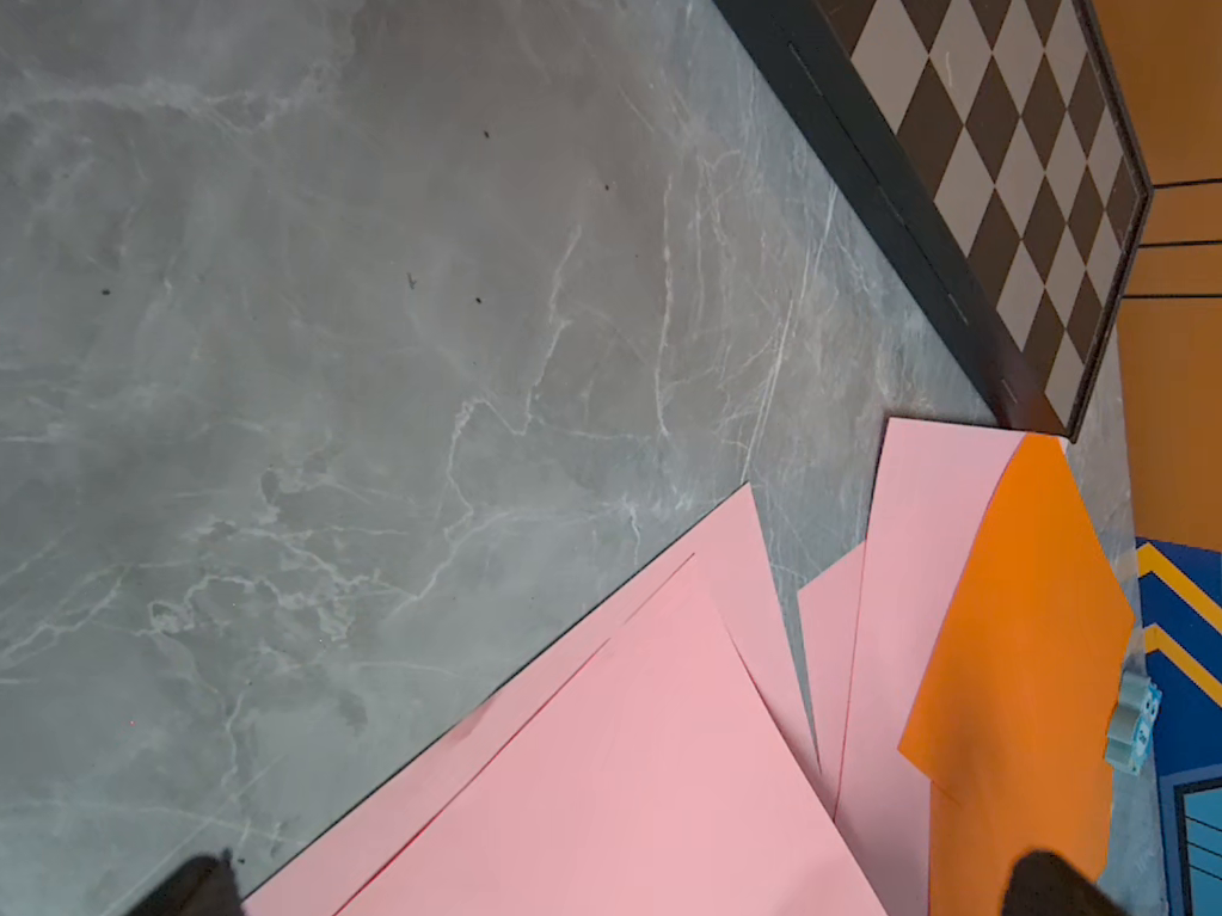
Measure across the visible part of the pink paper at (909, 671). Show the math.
Physical size: about 22.7 cm
Edge pixels: (871, 883), (955, 425)
Size in pixels = sqrt((955 - 871)^2 + (883 - 425)^2) = 466 px
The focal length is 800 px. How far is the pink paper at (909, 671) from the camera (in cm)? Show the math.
Distance = focal length * physical size / size in pixels = 800 * 22.7 / 466 = 39.0 cm
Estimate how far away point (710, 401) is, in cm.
30.0
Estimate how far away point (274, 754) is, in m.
0.209
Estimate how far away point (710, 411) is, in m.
0.301
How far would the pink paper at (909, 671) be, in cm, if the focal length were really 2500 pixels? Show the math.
Distance = focal length * physical size / size in pixels = 2500 * 22.7 / 466 = 121.8 cm
